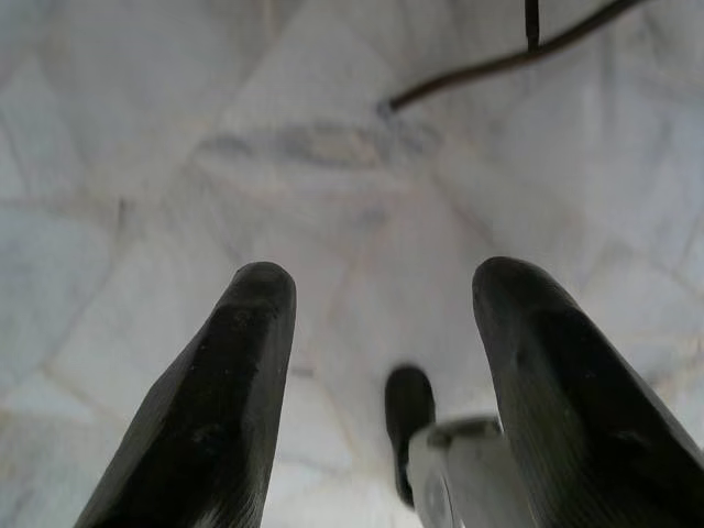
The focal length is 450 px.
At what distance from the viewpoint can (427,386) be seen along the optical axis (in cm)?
63.1

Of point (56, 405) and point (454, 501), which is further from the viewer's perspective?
point (56, 405)

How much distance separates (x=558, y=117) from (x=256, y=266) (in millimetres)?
783

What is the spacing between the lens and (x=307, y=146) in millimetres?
704

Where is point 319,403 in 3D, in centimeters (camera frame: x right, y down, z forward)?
(-5.4, 20.1, 63.8)

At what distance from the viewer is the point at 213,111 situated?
2.441 ft

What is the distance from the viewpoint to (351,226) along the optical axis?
26.72 inches

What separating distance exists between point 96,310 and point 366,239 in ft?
1.40

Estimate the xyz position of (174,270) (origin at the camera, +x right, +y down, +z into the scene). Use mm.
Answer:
(-280, 9, 676)

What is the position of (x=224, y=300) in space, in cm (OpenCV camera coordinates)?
(-2.3, 0.7, 7.8)

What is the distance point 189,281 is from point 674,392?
0.74 metres

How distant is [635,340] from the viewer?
0.66 meters

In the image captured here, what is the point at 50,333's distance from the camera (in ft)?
2.17

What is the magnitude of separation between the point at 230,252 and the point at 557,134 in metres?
0.57

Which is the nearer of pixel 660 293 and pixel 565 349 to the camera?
pixel 565 349

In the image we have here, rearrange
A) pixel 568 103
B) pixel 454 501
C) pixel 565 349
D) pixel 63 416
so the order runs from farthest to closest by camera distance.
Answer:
pixel 568 103, pixel 63 416, pixel 454 501, pixel 565 349

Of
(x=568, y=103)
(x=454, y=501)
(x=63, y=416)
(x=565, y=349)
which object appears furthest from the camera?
(x=568, y=103)

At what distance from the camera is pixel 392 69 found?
0.73 m

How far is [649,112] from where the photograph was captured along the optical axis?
2.544 feet

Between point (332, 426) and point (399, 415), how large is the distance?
4.13 inches

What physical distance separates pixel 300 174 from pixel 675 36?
2.483ft

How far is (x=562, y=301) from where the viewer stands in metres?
0.08
